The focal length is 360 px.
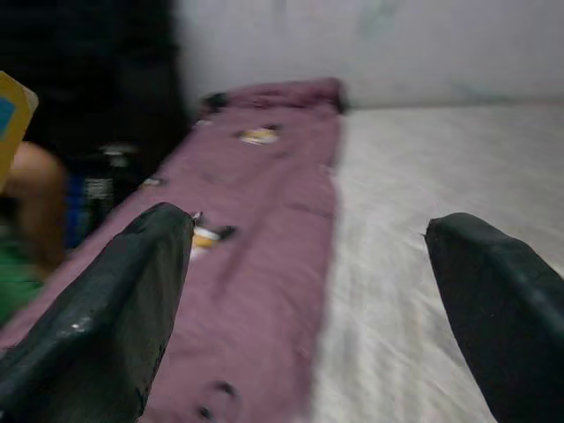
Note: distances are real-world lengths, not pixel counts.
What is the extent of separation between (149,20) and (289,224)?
2.362ft

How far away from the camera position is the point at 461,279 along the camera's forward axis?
8.5cm

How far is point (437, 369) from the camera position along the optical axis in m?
0.41

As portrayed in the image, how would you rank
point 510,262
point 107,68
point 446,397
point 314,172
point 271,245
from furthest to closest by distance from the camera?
point 107,68 → point 314,172 → point 271,245 → point 446,397 → point 510,262

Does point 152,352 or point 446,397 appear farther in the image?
point 446,397

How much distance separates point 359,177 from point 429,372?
48.3cm

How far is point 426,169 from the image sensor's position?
81.9cm

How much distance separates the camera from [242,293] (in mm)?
504

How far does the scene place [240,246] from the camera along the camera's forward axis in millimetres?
605

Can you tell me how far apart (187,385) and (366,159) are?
2.163ft

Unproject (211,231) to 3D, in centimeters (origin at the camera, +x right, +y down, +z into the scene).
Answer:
(-12.7, 4.3, 66.0)

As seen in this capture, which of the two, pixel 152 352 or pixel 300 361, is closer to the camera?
pixel 152 352

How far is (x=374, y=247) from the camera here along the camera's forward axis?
60.7 centimetres

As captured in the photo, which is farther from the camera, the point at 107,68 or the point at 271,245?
the point at 107,68

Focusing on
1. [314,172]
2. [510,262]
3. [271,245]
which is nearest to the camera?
[510,262]

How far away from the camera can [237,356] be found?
41.8 cm

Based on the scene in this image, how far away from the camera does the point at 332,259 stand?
0.59 meters

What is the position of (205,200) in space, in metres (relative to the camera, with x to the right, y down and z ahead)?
(-0.161, -0.015, 0.767)

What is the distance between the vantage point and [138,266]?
2.61 inches

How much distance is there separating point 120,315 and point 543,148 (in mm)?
1038

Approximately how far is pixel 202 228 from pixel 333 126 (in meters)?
0.54

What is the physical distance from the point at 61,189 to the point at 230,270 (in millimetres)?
611

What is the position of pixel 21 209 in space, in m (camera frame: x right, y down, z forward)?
(-0.625, 0.004, 0.867)
